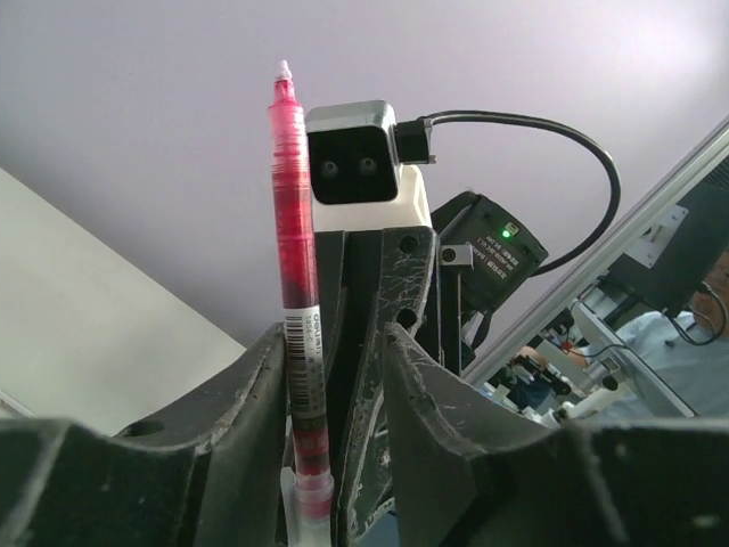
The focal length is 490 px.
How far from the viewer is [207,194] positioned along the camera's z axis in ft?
2.69

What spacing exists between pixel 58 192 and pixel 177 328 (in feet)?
1.13

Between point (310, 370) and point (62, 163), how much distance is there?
2.901 feet

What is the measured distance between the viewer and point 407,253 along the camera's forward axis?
199 mm

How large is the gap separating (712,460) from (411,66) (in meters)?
0.78

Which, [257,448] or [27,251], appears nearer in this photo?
[257,448]

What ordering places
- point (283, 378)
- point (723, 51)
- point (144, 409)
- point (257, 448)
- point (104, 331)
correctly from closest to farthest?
1. point (257, 448)
2. point (283, 378)
3. point (144, 409)
4. point (104, 331)
5. point (723, 51)

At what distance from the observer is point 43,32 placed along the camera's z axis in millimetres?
750

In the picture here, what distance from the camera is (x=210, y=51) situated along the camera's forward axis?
0.75m

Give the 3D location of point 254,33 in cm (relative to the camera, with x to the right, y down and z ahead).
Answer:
(-16.8, -36.6, 73.7)

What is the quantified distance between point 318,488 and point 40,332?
588mm

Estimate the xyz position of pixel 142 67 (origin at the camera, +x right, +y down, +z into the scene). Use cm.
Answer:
(-35.4, -32.8, 76.0)

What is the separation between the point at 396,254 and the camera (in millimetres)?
199

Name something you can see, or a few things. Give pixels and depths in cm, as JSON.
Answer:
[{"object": "red pen", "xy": [294, 285], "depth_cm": 12.2}]

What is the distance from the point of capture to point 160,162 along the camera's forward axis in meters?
0.81

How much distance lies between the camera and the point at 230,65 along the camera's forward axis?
2.472ft

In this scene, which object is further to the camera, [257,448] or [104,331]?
[104,331]

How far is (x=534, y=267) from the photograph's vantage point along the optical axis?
0.921ft
